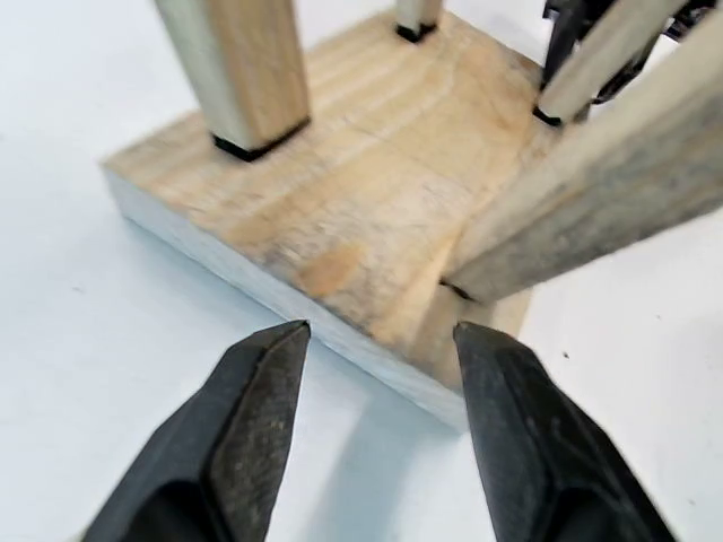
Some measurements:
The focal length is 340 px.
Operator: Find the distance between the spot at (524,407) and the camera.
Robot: 6.1 centimetres
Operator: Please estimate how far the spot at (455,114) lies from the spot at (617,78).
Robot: 9.5 centimetres
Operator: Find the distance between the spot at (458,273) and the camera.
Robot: 11.6 centimetres
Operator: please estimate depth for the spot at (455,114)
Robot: 19.0 centimetres
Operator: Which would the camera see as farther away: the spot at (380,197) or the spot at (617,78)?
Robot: the spot at (617,78)
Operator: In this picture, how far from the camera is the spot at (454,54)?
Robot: 22.5 centimetres
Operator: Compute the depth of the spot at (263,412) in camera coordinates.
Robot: 6.7 centimetres
